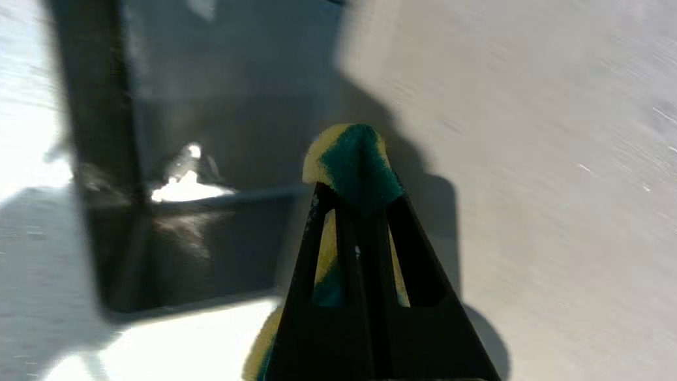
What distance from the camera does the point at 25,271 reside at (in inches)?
8.53

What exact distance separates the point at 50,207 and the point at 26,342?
78 millimetres

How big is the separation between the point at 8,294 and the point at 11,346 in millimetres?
30

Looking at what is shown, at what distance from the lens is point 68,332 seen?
0.753ft

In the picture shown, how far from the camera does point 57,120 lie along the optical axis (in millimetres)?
211

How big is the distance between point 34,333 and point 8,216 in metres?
0.07

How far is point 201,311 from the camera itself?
25.7cm

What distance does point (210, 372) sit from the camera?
26.4 centimetres

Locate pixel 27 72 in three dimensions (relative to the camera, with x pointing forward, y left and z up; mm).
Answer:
(203, 156, 59)

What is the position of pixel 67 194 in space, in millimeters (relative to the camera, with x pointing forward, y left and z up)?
(218, 145, -2)

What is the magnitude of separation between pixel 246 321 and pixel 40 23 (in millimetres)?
200

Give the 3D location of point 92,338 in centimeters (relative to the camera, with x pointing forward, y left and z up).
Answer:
(23.5, 14.2, -8.5)

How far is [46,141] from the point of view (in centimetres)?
21.1

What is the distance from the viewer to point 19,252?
21.4 centimetres

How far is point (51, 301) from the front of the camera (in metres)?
0.22

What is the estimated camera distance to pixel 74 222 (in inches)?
8.72

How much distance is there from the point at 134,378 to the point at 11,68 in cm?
18.4
